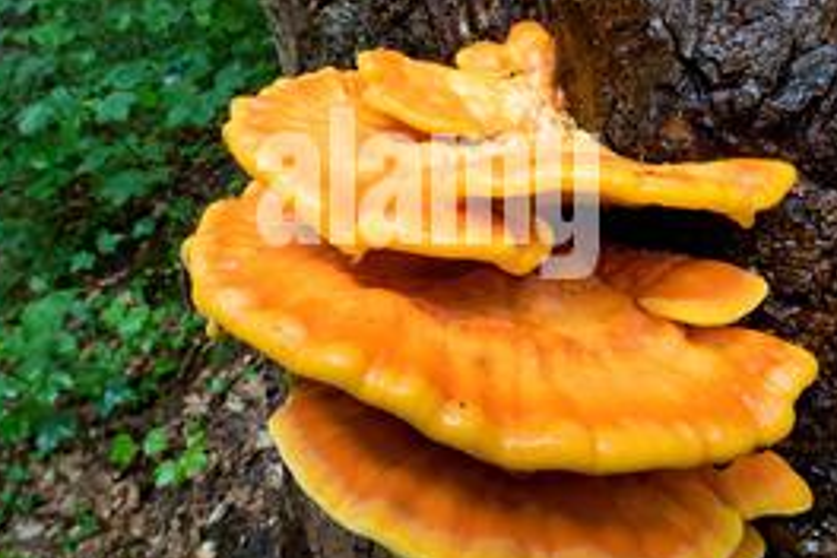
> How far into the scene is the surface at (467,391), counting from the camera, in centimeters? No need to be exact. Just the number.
41
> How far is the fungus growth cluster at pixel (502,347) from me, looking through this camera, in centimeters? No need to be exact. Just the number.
44
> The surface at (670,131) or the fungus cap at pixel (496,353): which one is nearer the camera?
fungus cap at pixel (496,353)
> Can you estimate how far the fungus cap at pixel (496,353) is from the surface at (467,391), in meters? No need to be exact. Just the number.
0.03
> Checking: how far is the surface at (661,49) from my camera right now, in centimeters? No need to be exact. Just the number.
56
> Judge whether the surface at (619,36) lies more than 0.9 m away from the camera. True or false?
false
